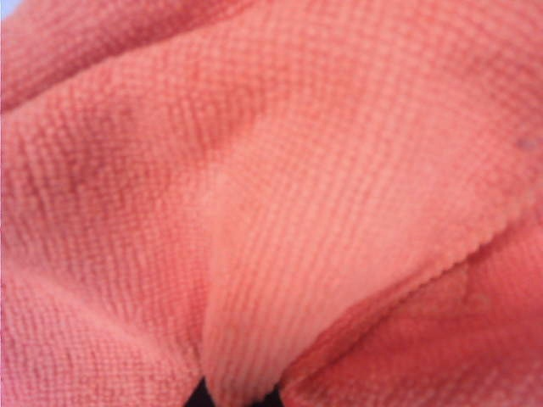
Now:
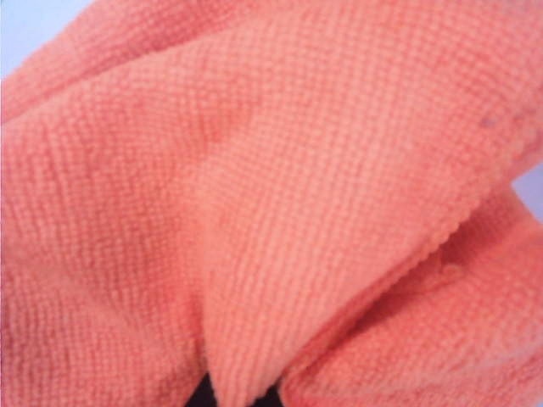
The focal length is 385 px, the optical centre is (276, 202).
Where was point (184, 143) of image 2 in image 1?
moved
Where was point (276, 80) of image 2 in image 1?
moved
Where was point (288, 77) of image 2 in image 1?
moved
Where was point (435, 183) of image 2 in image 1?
moved
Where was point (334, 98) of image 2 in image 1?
moved
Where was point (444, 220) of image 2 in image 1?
moved
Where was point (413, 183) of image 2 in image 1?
moved
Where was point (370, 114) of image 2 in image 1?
moved
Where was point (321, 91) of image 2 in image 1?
moved
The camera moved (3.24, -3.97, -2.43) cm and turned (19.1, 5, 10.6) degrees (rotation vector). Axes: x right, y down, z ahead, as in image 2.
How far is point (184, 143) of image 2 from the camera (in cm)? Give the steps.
In image 1: it moved, so can't triangulate
Depth by eye ≈ 8.4 cm
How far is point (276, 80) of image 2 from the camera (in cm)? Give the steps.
In image 1: it moved, so can't triangulate
Depth by eye ≈ 7.6 cm
